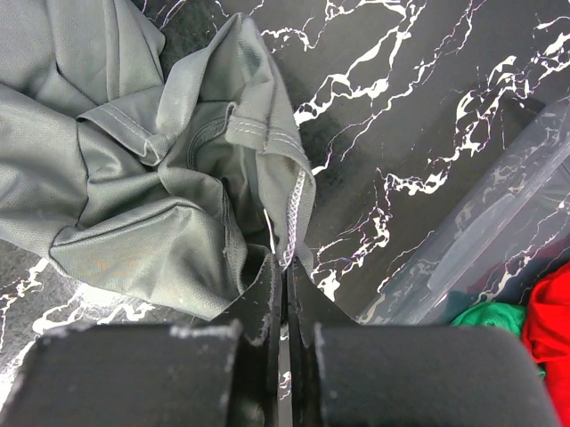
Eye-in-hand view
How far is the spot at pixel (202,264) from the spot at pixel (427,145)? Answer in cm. around 23.0 centimetres
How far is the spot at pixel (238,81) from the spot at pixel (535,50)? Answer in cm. around 28.3 centimetres
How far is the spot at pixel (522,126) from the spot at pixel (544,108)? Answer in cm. around 2.9 centimetres
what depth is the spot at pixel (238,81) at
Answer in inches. around 10.1 inches
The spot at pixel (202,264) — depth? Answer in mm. around 234 millimetres
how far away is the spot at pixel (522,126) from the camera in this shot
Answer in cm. around 34.1 centimetres
